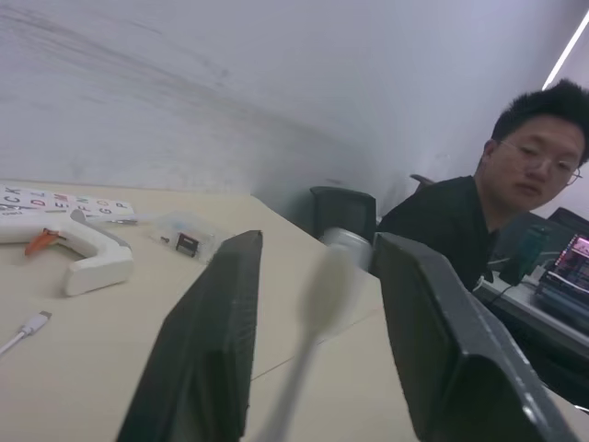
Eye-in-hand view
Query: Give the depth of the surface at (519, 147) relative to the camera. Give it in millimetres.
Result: 848 mm
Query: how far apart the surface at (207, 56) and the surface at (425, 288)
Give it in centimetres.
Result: 78.4 cm
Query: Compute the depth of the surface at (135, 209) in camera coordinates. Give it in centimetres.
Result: 63.6 cm
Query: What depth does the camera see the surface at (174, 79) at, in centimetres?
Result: 70.7 cm
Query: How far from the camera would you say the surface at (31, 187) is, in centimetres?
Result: 57.6 cm
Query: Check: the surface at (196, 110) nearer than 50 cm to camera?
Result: no
